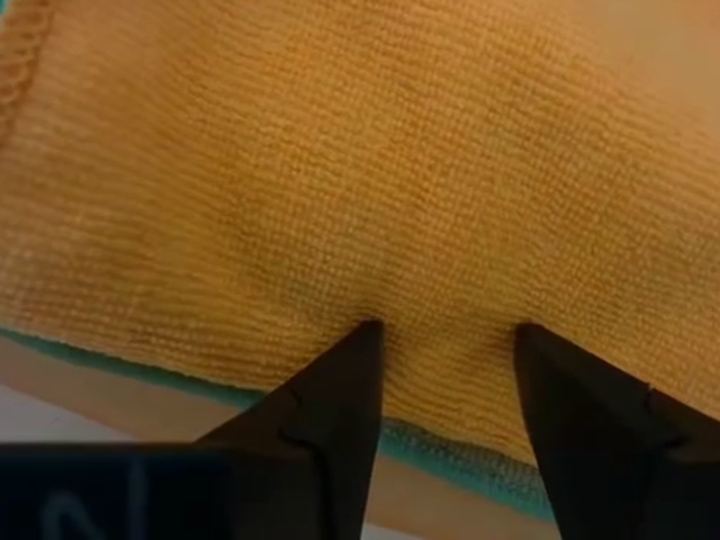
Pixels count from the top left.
The gap between the jaw tips and the orange towel located at column 424, row 163 is about 41 millimeters.
